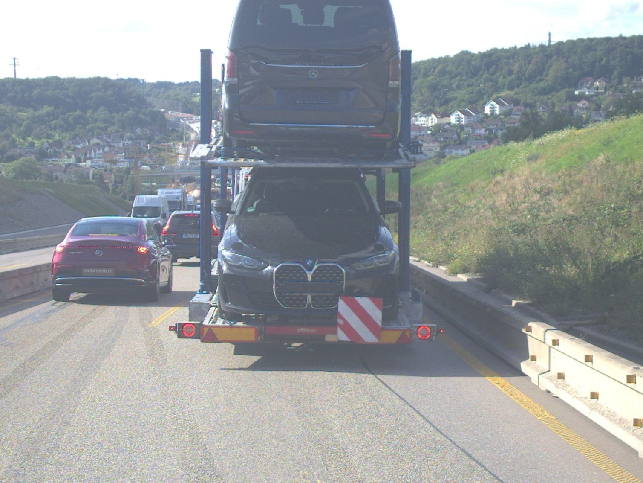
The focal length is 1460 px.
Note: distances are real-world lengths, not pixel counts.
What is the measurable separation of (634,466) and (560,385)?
325cm

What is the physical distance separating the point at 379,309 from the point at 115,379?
2551 millimetres

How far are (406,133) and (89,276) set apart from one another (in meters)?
10.5

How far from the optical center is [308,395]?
12.4m

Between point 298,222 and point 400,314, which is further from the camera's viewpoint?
point 298,222

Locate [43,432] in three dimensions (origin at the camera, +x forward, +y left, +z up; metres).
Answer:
(10.19, 1.95, -1.33)

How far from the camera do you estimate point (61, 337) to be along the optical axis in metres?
17.7

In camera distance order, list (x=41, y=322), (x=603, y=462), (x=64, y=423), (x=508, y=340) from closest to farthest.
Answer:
(x=603, y=462), (x=64, y=423), (x=508, y=340), (x=41, y=322)

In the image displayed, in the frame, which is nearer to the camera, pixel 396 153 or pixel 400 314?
pixel 400 314

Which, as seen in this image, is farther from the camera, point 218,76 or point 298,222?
point 218,76

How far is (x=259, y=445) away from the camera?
376 inches

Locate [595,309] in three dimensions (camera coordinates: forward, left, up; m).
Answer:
(21.22, -3.96, -0.98)

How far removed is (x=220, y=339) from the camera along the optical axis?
1402 cm

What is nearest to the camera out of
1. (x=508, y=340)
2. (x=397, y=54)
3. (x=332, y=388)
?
(x=332, y=388)

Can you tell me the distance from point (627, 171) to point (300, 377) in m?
40.5

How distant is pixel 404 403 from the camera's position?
11878mm

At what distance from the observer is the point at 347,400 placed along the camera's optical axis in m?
12.1

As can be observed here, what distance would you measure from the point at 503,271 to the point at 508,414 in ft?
59.2

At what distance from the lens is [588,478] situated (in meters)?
8.53

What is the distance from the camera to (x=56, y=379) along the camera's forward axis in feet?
44.0

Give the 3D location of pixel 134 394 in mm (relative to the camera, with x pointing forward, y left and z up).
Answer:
(12245, 1573, -1279)

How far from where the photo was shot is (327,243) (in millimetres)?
14527

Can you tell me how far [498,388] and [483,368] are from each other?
173 cm
